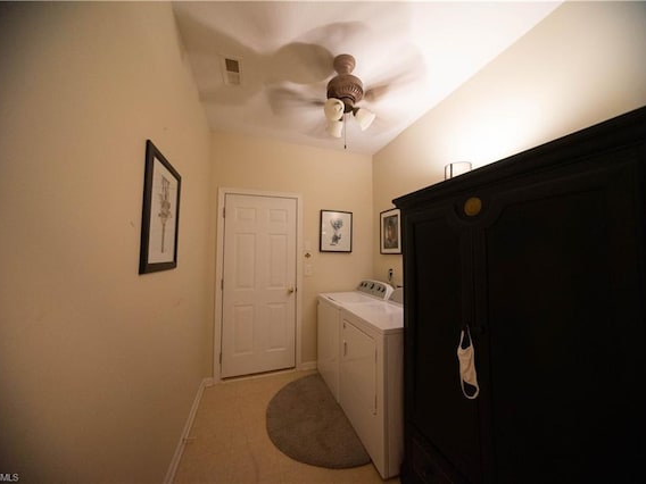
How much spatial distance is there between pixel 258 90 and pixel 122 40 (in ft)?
3.69

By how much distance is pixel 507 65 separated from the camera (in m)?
1.36

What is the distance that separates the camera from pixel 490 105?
147 centimetres

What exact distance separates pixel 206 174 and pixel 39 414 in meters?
2.14

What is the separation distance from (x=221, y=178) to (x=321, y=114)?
1279 mm

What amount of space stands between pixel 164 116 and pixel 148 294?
0.95 m

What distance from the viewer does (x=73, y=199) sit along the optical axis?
0.67 metres

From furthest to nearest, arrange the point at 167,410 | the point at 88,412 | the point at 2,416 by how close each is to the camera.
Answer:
the point at 167,410
the point at 88,412
the point at 2,416

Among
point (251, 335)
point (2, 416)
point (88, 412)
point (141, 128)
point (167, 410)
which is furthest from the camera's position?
point (251, 335)

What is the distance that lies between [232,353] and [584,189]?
287 cm

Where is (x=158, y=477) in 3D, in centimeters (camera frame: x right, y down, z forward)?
(-84, 122, 120)

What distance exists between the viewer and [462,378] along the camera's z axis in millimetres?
895

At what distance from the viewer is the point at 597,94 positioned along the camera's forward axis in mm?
976

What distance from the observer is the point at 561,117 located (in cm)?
110

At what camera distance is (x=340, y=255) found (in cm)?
281

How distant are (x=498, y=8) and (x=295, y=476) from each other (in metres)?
2.95

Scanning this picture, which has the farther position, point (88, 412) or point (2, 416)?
point (88, 412)

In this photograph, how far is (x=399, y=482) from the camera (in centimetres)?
132

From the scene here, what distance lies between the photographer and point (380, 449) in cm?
134

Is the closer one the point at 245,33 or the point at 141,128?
the point at 141,128

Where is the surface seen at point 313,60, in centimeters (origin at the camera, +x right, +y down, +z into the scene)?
(-5, -126, 154)

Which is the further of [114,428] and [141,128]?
[141,128]

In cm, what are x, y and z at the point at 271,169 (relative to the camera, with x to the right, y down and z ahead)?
(-58, -85, 265)
